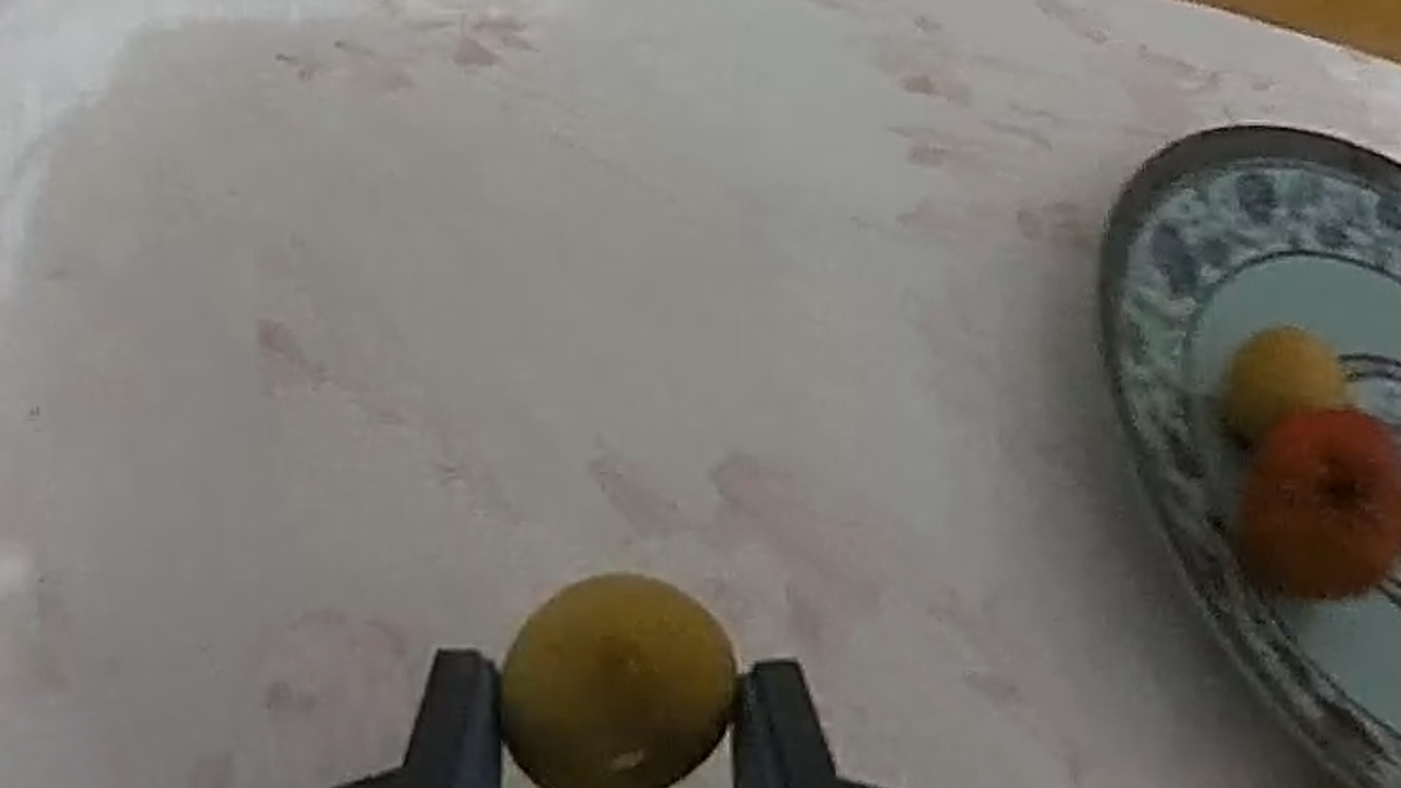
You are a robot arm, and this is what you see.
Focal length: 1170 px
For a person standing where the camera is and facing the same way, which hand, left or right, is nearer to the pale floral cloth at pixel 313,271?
Left
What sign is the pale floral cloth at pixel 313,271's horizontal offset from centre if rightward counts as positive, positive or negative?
Negative
